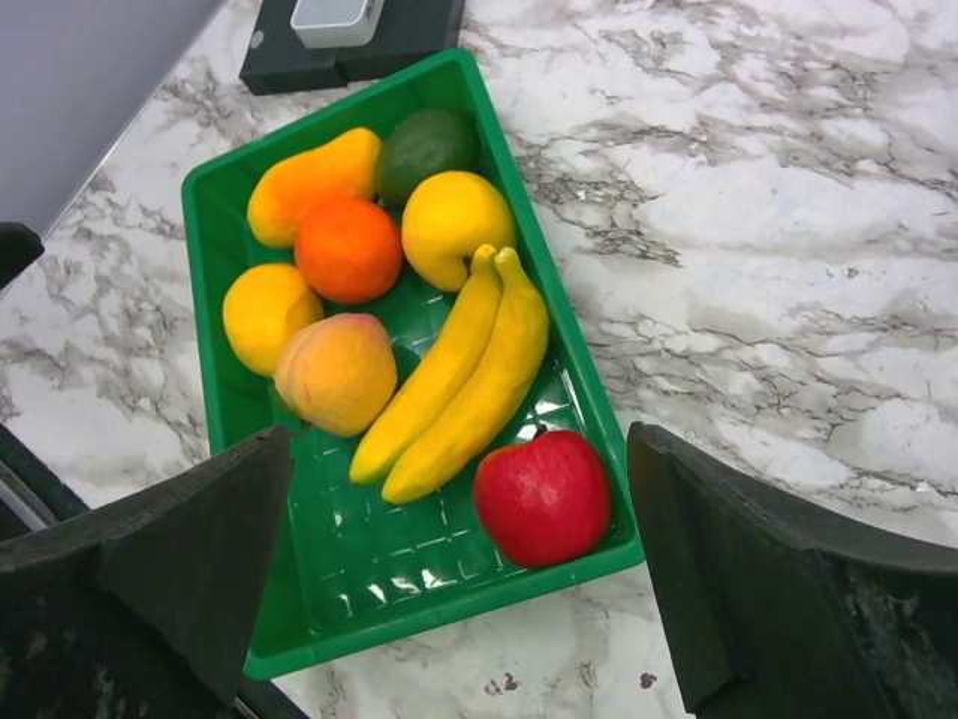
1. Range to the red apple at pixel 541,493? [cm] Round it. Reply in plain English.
Measured from the camera, the red apple at pixel 541,493 is 30 centimetres away.
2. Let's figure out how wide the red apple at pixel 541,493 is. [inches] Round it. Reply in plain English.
The estimated width of the red apple at pixel 541,493 is 3 inches.
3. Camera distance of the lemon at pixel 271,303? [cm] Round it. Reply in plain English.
Along the camera's viewing axis, the lemon at pixel 271,303 is 40 centimetres out.
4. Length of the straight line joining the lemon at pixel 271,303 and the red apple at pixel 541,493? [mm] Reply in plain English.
The estimated distance from the red apple at pixel 541,493 to the lemon at pixel 271,303 is 226 millimetres.
